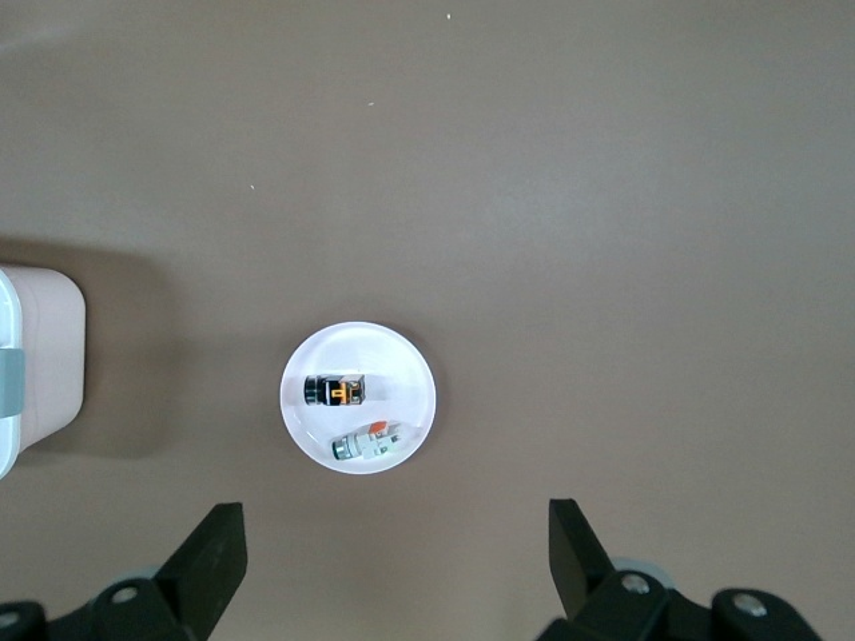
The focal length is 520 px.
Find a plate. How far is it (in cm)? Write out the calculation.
Location: (369, 350)
Opposite edges: (281, 397), (434, 397)
Apparent span = 434 - 281 = 153 px
Actual span ≈ 18.3 cm
Depth = focal length · actual span / apparent span = 520 · 18.3 / 153 = 62.2 cm
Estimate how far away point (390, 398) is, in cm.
62.3
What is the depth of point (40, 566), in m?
0.662
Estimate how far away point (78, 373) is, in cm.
60.8
